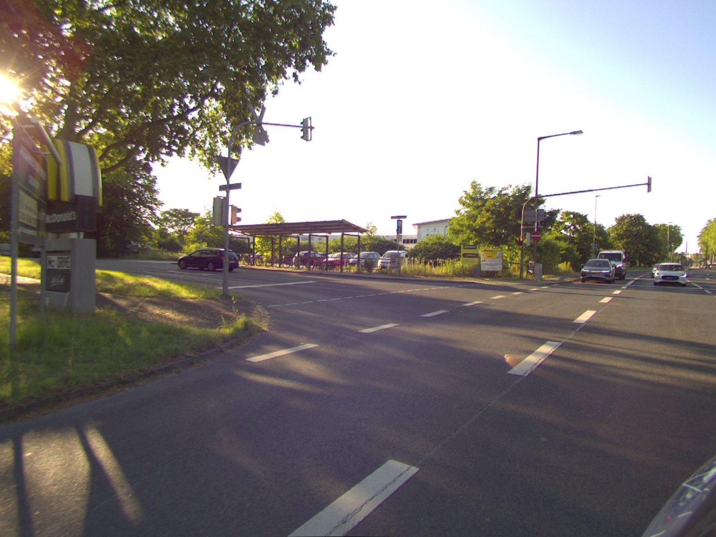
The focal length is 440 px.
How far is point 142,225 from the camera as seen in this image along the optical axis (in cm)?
5324

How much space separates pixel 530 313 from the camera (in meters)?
12.0

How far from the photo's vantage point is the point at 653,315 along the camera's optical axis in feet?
39.0

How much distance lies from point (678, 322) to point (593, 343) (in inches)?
170

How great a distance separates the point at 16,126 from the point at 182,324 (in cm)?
410

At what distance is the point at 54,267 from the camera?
8.85 metres

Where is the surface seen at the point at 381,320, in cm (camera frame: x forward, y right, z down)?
(1058, 56, 118)

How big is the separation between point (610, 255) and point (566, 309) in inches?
1204

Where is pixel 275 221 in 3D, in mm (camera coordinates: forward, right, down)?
(40703, -7633, -4210)

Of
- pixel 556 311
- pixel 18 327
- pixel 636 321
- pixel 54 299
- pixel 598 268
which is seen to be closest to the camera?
pixel 18 327

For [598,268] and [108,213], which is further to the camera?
[108,213]

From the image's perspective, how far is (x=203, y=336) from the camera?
698 cm

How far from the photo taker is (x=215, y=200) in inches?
527

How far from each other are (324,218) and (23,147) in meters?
25.8

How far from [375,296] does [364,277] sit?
9753 millimetres

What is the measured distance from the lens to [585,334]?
8.80 m

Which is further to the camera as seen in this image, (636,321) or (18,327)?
(636,321)

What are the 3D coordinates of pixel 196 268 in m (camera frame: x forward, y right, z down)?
(28.99, -10.71, 0.01)

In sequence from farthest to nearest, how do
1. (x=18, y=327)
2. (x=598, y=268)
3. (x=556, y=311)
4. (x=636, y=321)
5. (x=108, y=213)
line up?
(x=108, y=213) > (x=598, y=268) > (x=556, y=311) > (x=636, y=321) > (x=18, y=327)

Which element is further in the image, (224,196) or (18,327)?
(224,196)

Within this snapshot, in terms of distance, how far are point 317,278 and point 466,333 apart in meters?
15.7

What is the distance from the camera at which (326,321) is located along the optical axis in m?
10.3

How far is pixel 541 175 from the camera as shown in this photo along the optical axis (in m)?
32.6
